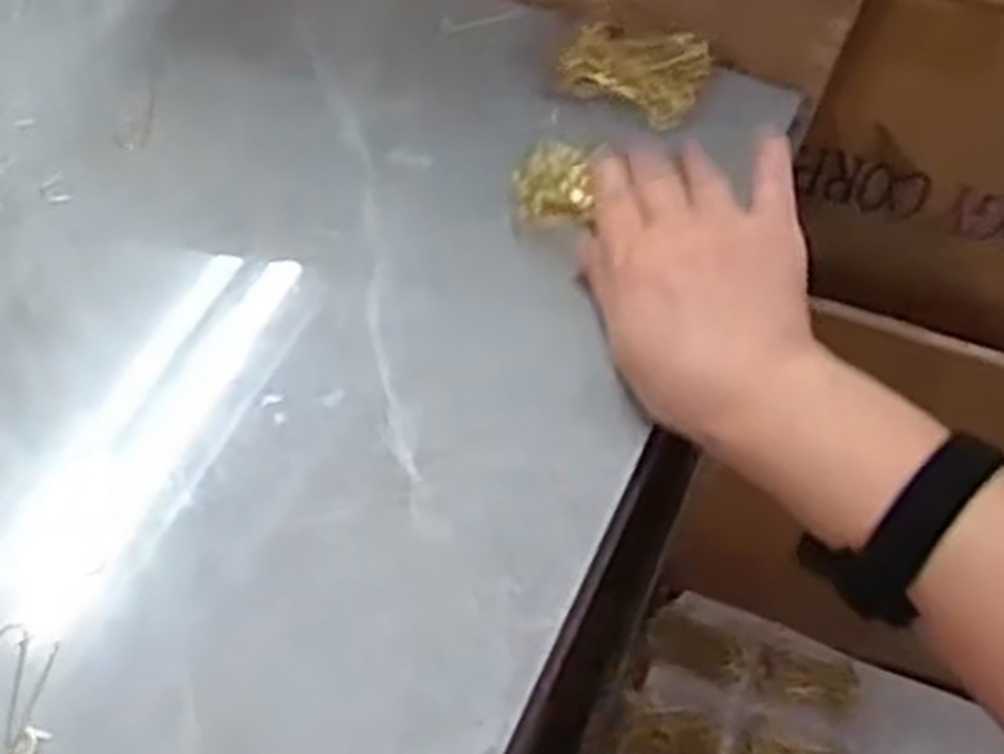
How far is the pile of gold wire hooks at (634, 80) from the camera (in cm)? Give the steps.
Edges: (568, 39), (702, 91)
Actual span ≈ 7.2 cm
Apparent span = √((702 - 568)² + (91 - 39)²) = 144 px
Focal length ≈ 1220 px
Distance = focal length × actual span / apparent span = 1220 × 7.2 / 144 = 61.0 cm
